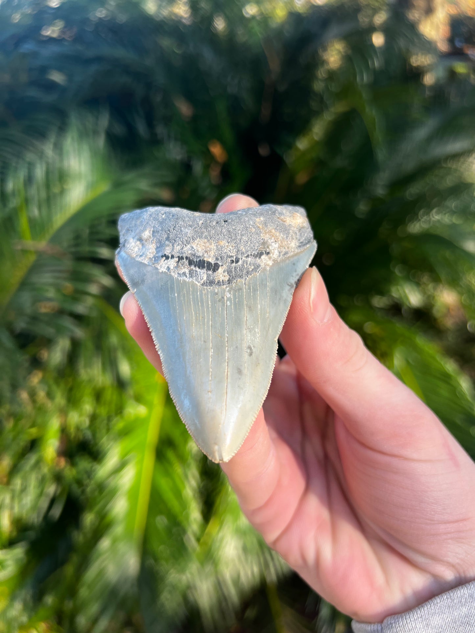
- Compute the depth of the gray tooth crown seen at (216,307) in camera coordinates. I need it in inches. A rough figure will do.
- 7 in
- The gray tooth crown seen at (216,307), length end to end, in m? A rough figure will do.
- 0.08 m
